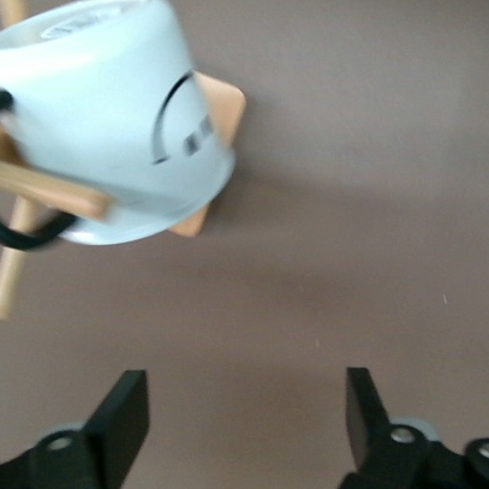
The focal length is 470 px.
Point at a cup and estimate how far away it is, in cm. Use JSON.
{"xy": [88, 82], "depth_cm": 18.3}
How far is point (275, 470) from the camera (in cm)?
54.2
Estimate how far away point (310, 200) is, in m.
0.487
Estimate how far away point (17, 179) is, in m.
0.165
